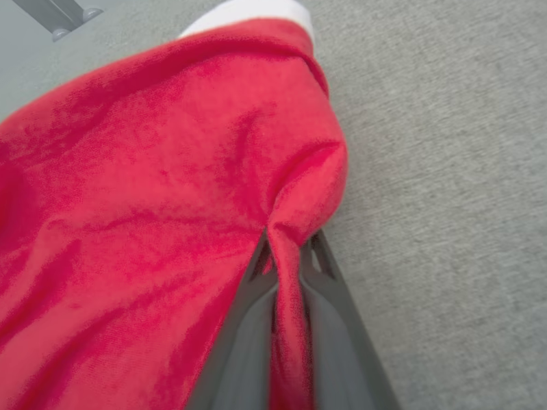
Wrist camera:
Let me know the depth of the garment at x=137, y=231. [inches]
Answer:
It's about 4.9 in away.
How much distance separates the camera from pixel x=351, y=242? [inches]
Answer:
I'd estimate 4.7 in.
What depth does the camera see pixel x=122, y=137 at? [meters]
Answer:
About 0.128 m.
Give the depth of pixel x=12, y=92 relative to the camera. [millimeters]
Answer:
About 255 mm.
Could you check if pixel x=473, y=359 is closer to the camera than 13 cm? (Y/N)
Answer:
Y
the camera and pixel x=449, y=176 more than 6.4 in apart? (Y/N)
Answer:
N
